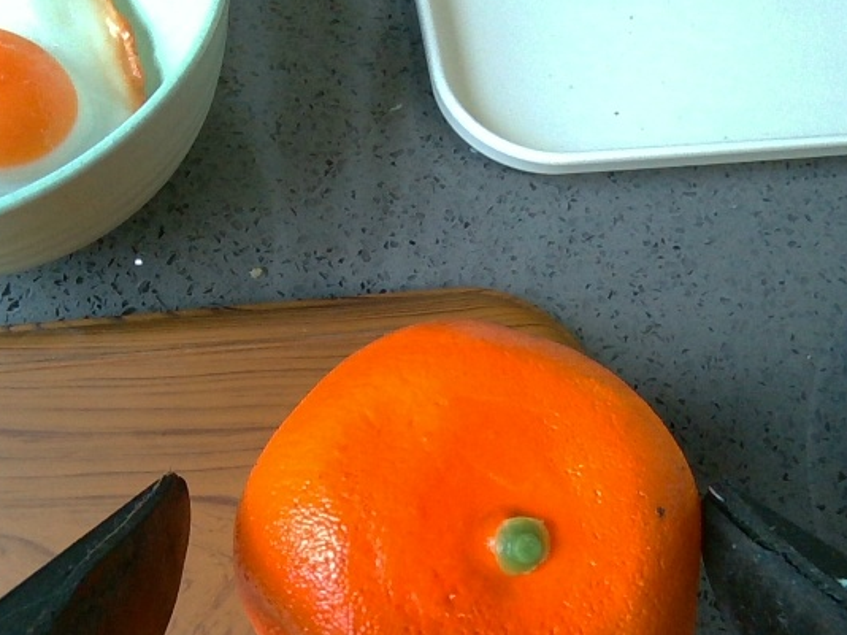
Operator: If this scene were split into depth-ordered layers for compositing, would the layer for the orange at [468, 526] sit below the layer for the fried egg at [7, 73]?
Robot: no
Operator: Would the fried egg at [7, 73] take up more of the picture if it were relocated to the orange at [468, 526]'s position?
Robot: yes
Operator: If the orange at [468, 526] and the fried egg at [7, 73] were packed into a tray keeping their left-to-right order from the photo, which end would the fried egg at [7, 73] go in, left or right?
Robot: left
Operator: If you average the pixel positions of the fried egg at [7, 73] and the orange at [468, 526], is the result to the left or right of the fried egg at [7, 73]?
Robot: right
